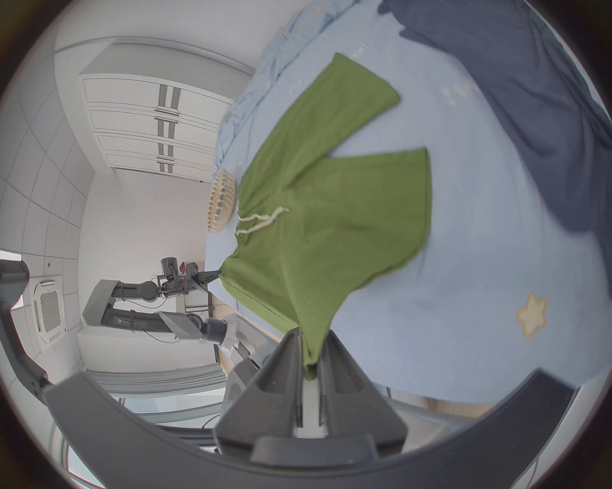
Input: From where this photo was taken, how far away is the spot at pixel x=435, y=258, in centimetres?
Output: Somewhere near 13.6cm.
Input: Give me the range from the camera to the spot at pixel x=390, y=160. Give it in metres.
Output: Its depth is about 0.172m.
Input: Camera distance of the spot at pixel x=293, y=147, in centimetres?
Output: 31.7cm.
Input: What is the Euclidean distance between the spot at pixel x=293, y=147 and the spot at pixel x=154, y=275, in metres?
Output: Roughly 3.691m in a straight line.
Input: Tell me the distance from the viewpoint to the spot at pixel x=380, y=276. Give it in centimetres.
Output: Somewhere near 16.6cm.
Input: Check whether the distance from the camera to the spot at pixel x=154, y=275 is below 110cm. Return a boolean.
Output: False
